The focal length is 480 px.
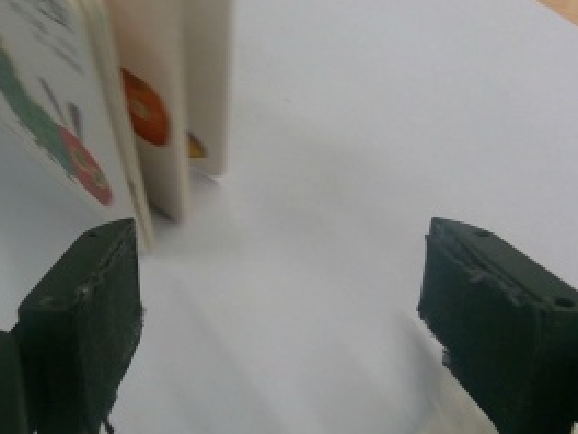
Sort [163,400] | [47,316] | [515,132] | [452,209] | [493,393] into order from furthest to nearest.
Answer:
[515,132] > [452,209] > [163,400] > [493,393] > [47,316]

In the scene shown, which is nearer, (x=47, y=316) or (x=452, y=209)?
(x=47, y=316)

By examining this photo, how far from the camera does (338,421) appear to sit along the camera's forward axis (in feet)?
0.585

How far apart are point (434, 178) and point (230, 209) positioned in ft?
0.341

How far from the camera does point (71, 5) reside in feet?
0.335

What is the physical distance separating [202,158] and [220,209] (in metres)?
0.024

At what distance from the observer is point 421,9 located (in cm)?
32.0

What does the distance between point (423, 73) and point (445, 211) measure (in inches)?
3.77

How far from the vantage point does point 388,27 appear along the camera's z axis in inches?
12.02

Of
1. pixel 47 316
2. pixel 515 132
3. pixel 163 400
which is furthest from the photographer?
pixel 515 132

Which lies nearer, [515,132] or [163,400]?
[163,400]

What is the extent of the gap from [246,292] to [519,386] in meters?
0.132

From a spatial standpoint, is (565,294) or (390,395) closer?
(565,294)

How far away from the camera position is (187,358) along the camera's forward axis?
7.10 inches

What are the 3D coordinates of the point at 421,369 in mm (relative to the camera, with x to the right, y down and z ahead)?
(52, 60, 194)

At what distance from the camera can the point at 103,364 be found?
76 millimetres

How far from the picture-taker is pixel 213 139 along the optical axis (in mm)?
204

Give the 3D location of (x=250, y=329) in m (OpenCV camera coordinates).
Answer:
(-0.016, 0.045, 0.191)

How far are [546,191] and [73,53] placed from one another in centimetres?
23.0

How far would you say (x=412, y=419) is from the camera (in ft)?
0.602

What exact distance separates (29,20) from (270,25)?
7.46 inches

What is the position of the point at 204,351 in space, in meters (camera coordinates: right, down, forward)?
(-0.033, 0.053, 0.183)

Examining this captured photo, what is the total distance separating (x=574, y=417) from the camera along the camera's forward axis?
0.078m
